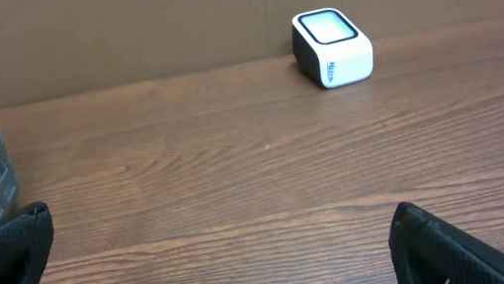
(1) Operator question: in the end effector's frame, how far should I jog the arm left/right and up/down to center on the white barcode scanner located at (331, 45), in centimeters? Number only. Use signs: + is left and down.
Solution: -17.0, 5.4
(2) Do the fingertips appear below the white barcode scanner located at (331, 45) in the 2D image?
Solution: yes
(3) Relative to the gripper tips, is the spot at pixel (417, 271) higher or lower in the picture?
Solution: lower
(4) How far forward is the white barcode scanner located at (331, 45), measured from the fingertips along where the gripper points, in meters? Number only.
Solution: 0.395
